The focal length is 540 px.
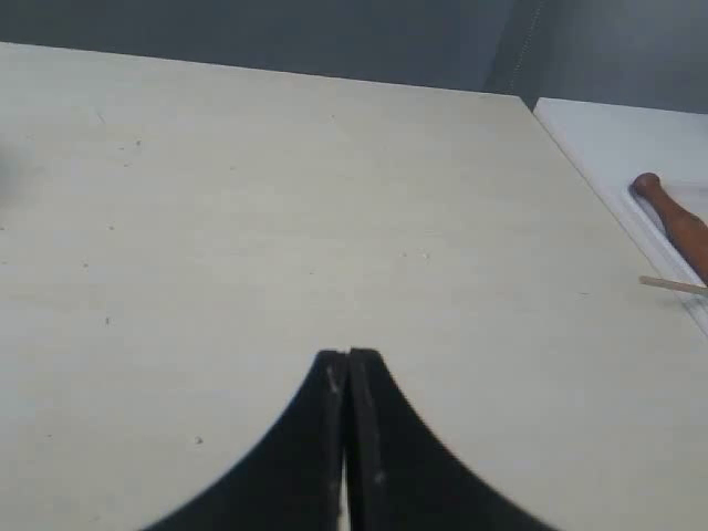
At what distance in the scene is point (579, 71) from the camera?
1007 millimetres

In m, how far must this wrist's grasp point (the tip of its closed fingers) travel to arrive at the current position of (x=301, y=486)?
0.053

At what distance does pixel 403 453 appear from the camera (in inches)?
3.03

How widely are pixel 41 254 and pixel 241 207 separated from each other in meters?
0.144

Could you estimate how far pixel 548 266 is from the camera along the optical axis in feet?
1.480

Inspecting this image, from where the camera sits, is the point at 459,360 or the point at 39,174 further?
the point at 39,174

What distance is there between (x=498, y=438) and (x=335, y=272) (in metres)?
0.157

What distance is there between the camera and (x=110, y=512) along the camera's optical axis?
255 millimetres

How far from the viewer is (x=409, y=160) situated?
1.771ft

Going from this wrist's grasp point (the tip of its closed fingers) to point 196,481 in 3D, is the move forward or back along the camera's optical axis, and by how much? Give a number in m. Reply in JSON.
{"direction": "forward", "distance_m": 0.152}

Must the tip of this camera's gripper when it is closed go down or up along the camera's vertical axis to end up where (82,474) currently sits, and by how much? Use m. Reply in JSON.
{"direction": "down", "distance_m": 0.080}

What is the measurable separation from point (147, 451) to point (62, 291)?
12.8 centimetres

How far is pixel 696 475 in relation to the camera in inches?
12.84

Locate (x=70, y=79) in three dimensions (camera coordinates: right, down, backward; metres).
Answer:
(-0.279, -0.162, -0.545)

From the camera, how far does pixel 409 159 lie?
1.777 ft

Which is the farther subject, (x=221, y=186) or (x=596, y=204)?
(x=596, y=204)

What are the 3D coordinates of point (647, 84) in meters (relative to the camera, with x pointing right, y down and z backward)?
(0.560, -0.301, -1.043)

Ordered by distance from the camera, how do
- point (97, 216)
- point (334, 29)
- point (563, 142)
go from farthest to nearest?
point (334, 29) → point (563, 142) → point (97, 216)

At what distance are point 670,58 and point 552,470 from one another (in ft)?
3.175

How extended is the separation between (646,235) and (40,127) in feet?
1.782

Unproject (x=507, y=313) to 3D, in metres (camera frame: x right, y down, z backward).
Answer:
(0.114, 0.052, -0.401)

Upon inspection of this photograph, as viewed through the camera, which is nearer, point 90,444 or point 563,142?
point 90,444

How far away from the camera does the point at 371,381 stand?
0.100m

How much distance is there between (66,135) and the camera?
47.3 cm

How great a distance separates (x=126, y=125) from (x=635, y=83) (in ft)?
3.068

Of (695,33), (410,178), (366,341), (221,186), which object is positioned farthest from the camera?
(695,33)

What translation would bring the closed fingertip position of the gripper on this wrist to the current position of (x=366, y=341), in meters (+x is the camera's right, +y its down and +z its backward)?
(0.010, 0.033, -0.238)
